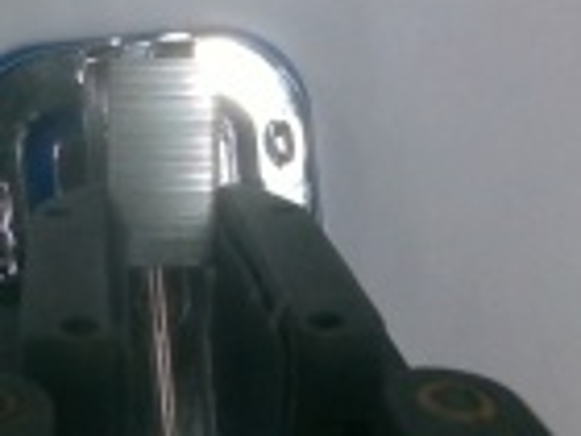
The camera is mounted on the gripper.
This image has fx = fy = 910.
How far off is the silver staple rail from whoever took this picture?
=> ~0.098 metres
Point (317,355) is how far from the camera?
=> ~0.075 metres
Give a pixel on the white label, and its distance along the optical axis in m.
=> I can't answer that: there isn't a white label in the photo.
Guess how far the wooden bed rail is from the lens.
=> The camera can't see the wooden bed rail from here.
